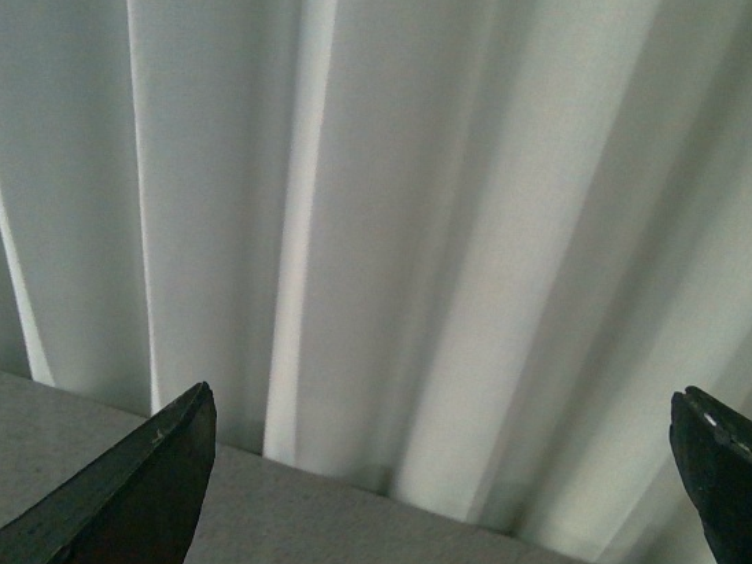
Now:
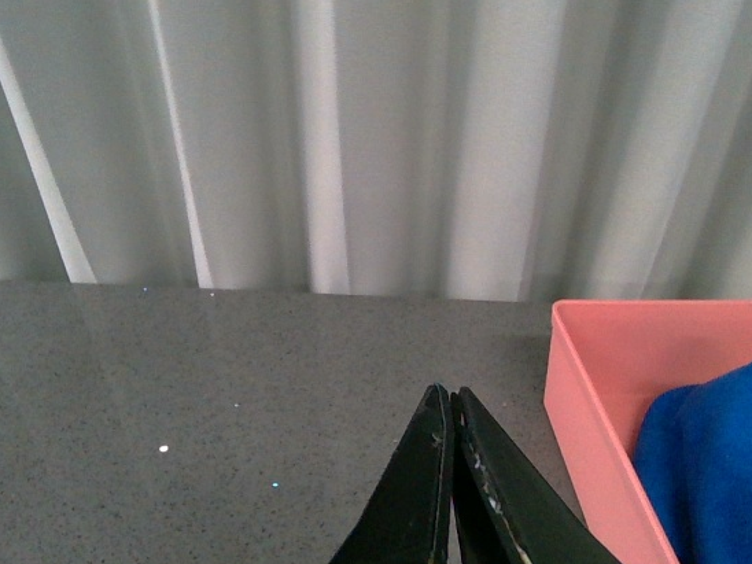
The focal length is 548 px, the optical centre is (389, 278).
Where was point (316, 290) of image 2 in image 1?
[263, 451]
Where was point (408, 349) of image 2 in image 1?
[324, 563]
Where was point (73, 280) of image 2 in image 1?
[34, 378]
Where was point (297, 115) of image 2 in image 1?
[269, 293]
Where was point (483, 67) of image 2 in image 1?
[461, 304]
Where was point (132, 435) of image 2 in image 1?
out of view
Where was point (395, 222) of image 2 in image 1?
[351, 414]
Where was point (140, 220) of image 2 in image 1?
[108, 339]
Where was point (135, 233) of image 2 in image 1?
[100, 351]
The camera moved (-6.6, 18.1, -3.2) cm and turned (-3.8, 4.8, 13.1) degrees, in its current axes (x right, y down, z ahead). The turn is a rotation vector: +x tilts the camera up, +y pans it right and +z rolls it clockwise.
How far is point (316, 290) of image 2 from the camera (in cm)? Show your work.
Match in image 1: (263, 451)
Lens distortion: small
With the camera's turn undone = (263, 451) rotated by (3.8, -4.8, -13.1) degrees = (256, 444)
Disparity in y = 444 - 290 = 154 px
Pixels from centre = 444 - 278 = 166 px
Depth = (focal length * move down - pixels from centre * move ahead) / disparity = (548 * 18.1 - 166 * (-3.2)) / 154 = (9918.8 - (-531.2)) / 154 = 10450 / 154 = 67.9 cm
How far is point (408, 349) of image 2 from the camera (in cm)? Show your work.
Match in image 1: (324, 563)
Lens distortion: small
With the camera's turn undone = (324, 563) rotated by (3.8, -4.8, -13.1) degrees = (341, 533)
Disparity in y = 533 - 349 = 184 px
Pixels from centre = 533 - 278 = 255 px
Depth = (focal length * move down - pixels from centre * move ahead) / disparity = (548 * 18.1 - 255 * (-3.2)) / 184 = (9918.8 - (-816)) / 184 = 10734.8 / 184 = 58.3 cm
